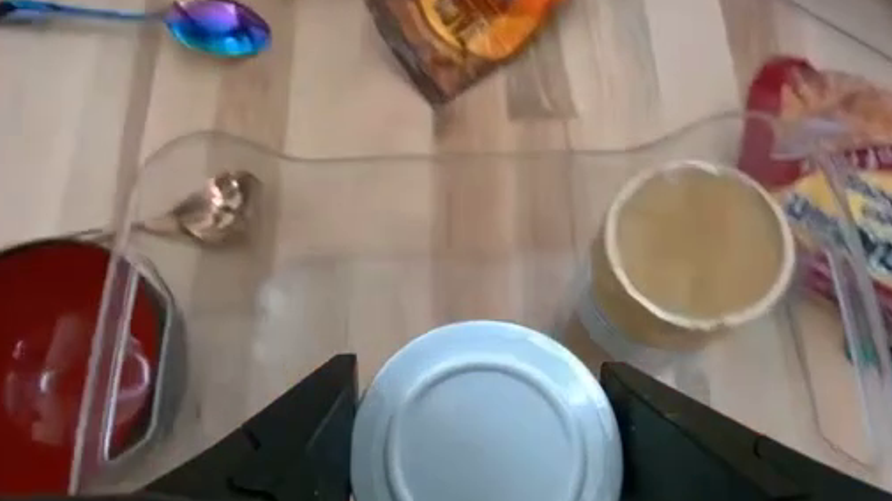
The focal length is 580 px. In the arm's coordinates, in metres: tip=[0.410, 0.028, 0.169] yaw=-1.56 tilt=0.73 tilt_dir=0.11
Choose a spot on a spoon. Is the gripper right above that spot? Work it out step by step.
Spoon: pixel (212, 25)
Spot straight below the gripper: (483, 383)
Offset right in the image ≈ -0.160 m
Offset up in the image ≈ 0.257 m
Image right, in the arm's axes = (cos(yaw), sin(yaw)) = (cos(-1.56), sin(-1.56)) = (0.011, -1.000)
Image up, in the arm's axes = (-sin(yaw), cos(yaw)) = (1.000, 0.011)
Move = offset right × image right + offset up × image up = -0.160 × (0.011, -1.000) + 0.257 × (1.000, 0.011) = (0.255, 0.163) m
Goal = tip + move = (0.410, 0.028) + (0.255, 0.163) = (0.665, 0.191) m
Length of the move = √(0.255² + 0.163²) = 0.303 m
Lined up (within 0.02 m)? 0.303 ≥ 0.02, so no
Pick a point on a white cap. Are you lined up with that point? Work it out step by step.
White cap: pixel (488, 459)
Spot straight below the gripper: (483, 383)
Offset right in the image ≈ 0.001 m
Offset up in the image ≈ -0.015 m
Image right, in the arm's axes = (cos(yaw), sin(yaw)) = (cos(-1.56), sin(-1.56)) = (0.011, -1.000)
Image up, in the arm's axes = (-sin(yaw), cos(yaw)) = (1.000, 0.011)
Move = offset right × image right + offset up × image up = 0.001 × (0.011, -1.000) + (-0.015) × (1.000, 0.011) = (-0.015, -0.001) m
Goal = tip + move = (0.410, 0.028) + (-0.015, -0.001) = (0.395, 0.027) m
Length of the move = √((-0.015)² + (-0.001)²) = 0.015 m
Lined up (within 0.02 m)? 0.015 < 0.02, so yes
